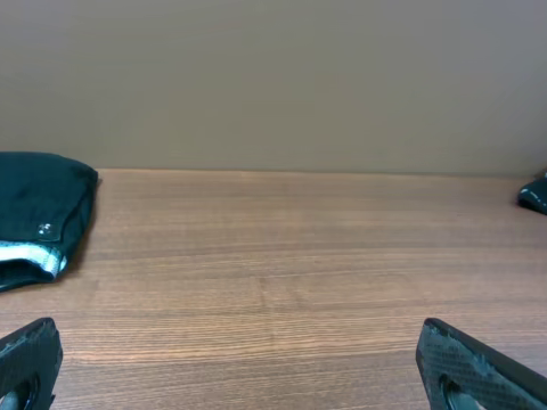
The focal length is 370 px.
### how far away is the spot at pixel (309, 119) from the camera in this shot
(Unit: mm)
Approx. 621 mm.

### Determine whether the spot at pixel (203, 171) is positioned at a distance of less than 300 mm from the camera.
No.

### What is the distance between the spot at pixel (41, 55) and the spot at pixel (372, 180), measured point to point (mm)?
Approx. 553 mm.

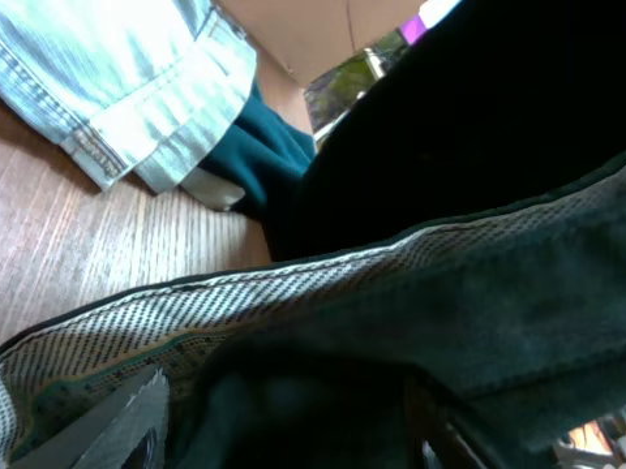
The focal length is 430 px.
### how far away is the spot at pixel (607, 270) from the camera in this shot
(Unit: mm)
Approx. 87 mm.

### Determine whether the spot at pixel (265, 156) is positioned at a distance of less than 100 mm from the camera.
No.

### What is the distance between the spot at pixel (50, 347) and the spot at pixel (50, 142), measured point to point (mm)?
Approx. 167 mm.

